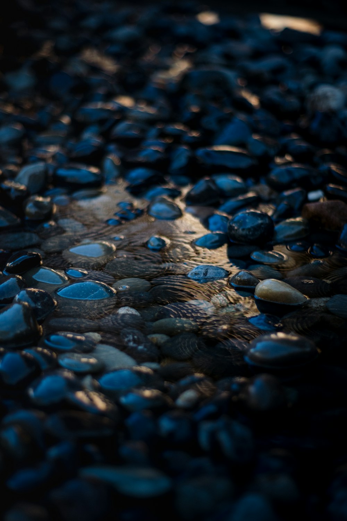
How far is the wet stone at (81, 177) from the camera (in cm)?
148.0
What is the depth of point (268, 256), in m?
1.351
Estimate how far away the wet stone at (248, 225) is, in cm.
136.9
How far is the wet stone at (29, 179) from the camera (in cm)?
145.6
